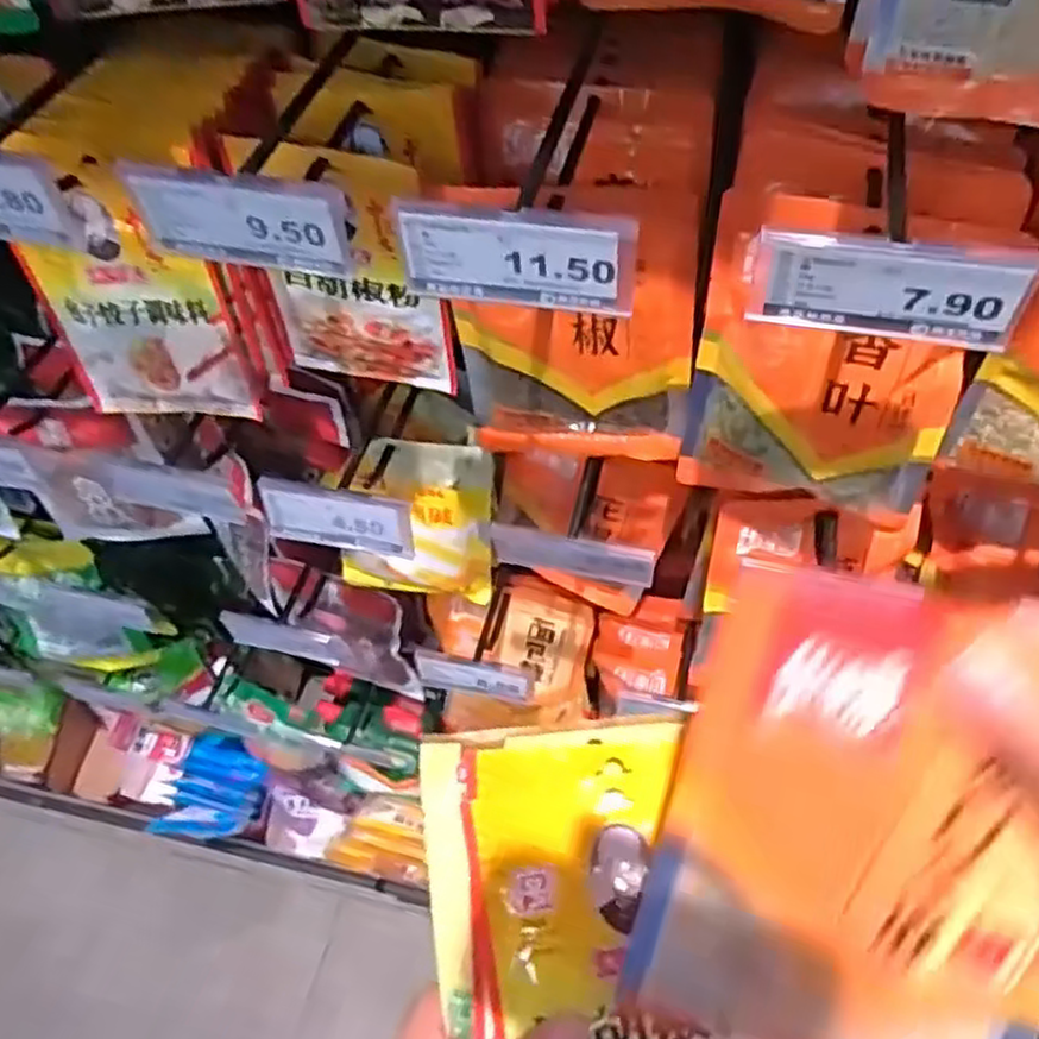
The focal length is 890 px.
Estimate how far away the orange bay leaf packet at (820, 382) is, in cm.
46.1
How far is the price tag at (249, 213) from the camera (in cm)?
39.0
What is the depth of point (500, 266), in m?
0.370
